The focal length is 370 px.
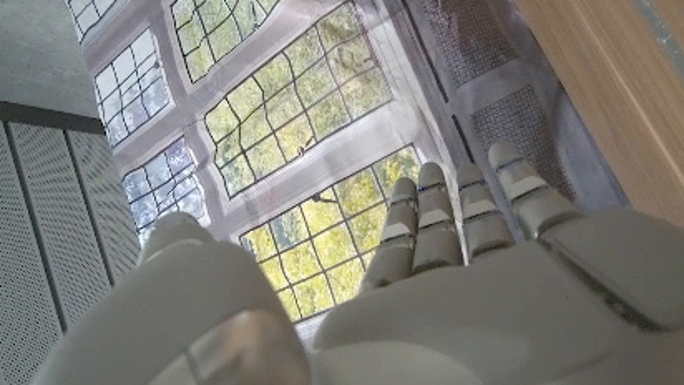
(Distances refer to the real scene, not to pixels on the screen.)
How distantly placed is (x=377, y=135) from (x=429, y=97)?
0.298 feet

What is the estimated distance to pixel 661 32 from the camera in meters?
0.245

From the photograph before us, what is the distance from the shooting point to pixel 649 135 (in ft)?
1.079

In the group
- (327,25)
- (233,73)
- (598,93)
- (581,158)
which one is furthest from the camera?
(233,73)

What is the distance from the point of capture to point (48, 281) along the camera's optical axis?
4.347 feet

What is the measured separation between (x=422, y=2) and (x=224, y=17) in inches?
14.06

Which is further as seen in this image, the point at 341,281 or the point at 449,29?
the point at 341,281

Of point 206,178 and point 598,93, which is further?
point 206,178

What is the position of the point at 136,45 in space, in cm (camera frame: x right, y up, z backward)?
(-42.3, 28.2, -79.6)

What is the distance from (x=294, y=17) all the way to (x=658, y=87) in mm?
488

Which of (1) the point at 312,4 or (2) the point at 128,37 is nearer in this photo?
(1) the point at 312,4

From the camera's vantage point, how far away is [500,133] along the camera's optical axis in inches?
19.83

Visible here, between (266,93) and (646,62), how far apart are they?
20.36 inches

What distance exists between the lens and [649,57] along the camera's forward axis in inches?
10.66

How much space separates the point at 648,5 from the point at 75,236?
68.06 inches

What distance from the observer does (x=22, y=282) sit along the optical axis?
1259 millimetres

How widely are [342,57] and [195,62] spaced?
1.046 ft

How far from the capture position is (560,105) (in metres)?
0.504

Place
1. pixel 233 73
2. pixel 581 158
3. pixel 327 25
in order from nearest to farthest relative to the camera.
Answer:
pixel 581 158
pixel 327 25
pixel 233 73

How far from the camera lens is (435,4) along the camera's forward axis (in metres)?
0.525

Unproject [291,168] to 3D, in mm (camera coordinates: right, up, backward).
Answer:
(-81, 37, -617)

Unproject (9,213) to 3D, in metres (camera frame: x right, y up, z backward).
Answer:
(-1.089, -0.061, -1.308)

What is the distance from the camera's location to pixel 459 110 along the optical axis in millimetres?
515
